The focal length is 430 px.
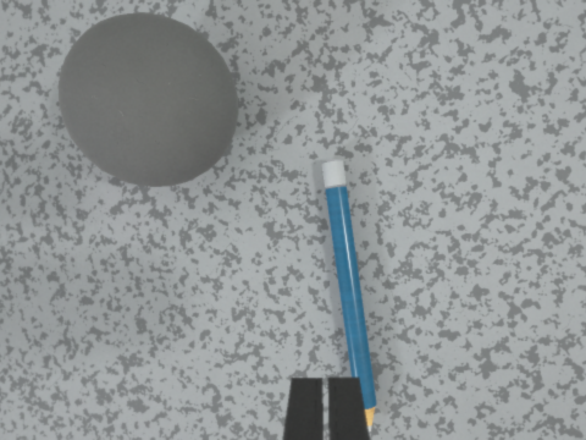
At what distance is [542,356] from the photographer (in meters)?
0.180

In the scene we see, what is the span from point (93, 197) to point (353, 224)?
0.132 m

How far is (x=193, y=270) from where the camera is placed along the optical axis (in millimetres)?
214

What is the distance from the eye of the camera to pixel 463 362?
0.616 ft

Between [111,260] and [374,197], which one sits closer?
[374,197]

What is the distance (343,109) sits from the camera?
0.194 m

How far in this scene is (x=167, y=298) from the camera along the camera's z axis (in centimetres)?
21.8

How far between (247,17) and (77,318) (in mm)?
173

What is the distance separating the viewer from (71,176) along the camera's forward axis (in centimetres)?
22.6

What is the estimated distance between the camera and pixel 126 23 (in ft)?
0.496

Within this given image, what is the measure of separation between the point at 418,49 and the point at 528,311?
0.405 ft

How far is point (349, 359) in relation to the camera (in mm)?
192

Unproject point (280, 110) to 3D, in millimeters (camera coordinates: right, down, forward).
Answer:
(-6, -51, 200)

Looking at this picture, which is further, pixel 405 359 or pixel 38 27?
pixel 38 27

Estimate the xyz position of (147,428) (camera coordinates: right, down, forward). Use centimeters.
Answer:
(-7.4, 10.6, 22.4)

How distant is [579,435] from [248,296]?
158 mm

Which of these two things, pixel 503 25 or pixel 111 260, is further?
pixel 111 260
